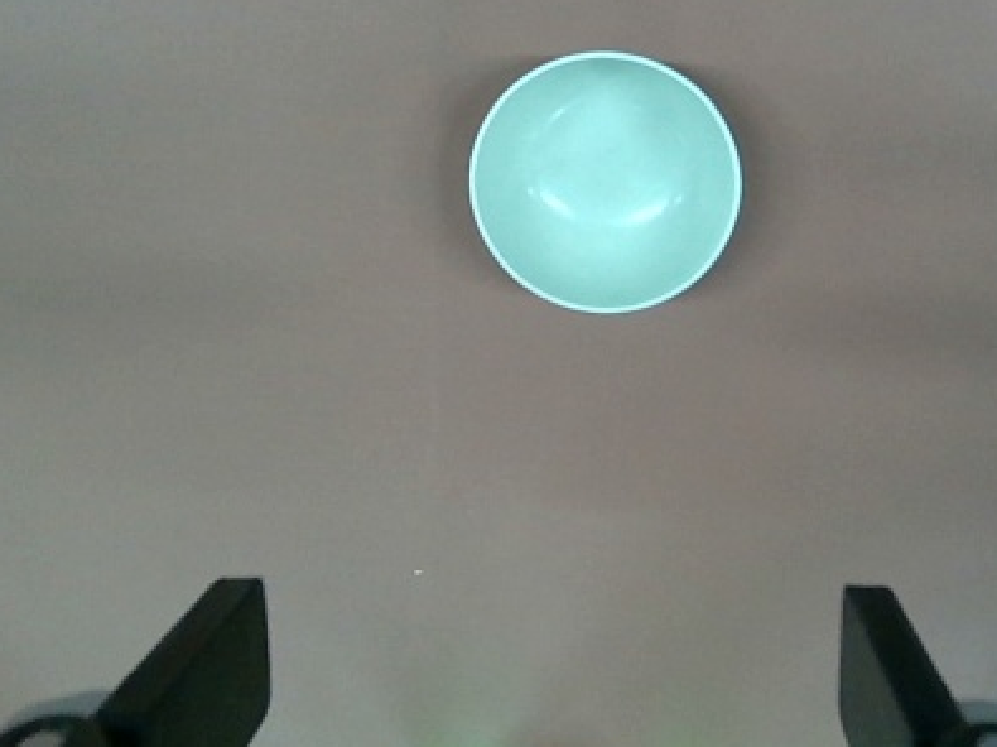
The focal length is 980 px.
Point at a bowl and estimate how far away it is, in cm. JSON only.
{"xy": [607, 182], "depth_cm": 53.3}
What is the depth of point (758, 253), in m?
0.553
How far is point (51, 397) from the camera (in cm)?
59.4
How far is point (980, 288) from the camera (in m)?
0.556
